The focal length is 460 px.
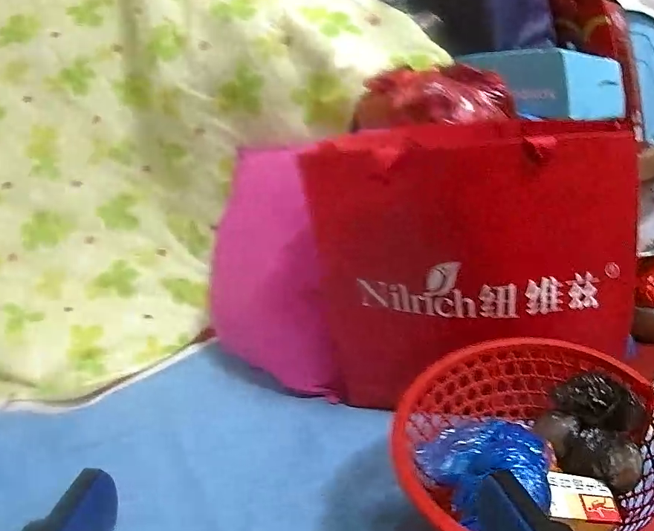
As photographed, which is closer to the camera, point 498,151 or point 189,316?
point 498,151

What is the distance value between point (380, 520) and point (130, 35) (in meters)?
1.11

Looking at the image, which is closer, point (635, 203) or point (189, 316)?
point (635, 203)

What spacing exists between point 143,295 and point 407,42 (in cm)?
75.3

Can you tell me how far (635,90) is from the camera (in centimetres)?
71.3

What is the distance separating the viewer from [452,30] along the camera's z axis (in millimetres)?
732

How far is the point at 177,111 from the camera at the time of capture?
2.810 feet

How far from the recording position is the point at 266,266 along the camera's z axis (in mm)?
632

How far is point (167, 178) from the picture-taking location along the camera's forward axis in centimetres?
98.9

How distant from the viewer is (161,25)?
0.83 m

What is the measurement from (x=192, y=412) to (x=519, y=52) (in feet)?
2.48

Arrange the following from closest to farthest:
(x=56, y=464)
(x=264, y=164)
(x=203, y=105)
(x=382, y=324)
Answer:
(x=382, y=324)
(x=56, y=464)
(x=264, y=164)
(x=203, y=105)

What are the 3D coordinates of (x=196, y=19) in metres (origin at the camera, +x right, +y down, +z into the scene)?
(-0.249, -0.513, 0.810)

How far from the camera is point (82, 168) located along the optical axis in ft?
3.16

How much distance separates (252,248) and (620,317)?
1.645 ft

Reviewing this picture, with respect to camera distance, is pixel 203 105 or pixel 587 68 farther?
pixel 203 105

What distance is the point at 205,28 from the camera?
2.616 feet

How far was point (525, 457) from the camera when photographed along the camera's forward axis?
0.27 m

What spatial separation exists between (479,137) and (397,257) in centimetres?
19.5

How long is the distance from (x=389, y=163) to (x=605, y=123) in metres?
0.23

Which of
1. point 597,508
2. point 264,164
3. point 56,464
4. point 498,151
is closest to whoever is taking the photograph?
point 597,508

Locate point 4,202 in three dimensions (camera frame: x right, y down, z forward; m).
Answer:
(-0.748, -0.184, 0.878)

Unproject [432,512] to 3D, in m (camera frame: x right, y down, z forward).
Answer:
(0.068, 0.149, 0.246)
